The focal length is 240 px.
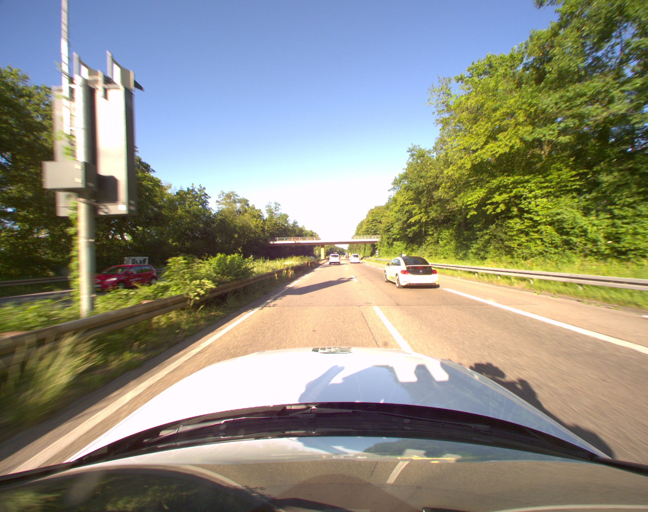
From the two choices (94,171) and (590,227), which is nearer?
(94,171)

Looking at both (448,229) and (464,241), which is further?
(448,229)

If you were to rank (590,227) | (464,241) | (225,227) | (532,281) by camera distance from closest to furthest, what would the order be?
(532,281), (590,227), (464,241), (225,227)

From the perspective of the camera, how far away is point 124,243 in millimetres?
23624

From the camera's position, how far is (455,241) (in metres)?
23.8

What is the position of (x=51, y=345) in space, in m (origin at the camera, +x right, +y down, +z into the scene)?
(-3.15, 1.02, 2.76)

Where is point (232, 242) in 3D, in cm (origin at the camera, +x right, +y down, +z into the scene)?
(-2100, -268, 5290)

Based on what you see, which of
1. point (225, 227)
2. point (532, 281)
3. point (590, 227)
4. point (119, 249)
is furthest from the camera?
point (225, 227)

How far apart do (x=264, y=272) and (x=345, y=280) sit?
15.9 ft

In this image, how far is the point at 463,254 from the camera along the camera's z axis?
21.5m

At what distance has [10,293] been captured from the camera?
12.7m

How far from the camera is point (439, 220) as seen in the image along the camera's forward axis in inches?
1100

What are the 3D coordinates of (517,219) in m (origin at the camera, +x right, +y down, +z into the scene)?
(11.64, -2.11, 14.90)

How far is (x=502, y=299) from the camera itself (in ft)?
26.5

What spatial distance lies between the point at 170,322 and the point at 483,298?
9260mm

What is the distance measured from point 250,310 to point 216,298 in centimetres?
98

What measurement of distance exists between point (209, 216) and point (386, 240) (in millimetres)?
34547

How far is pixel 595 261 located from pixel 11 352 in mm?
17491

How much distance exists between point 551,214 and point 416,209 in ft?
48.7

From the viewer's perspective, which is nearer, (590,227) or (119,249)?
(590,227)

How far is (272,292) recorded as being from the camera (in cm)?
1009

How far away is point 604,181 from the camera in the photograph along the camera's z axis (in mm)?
11393

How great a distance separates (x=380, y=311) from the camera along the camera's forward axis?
6.56 metres
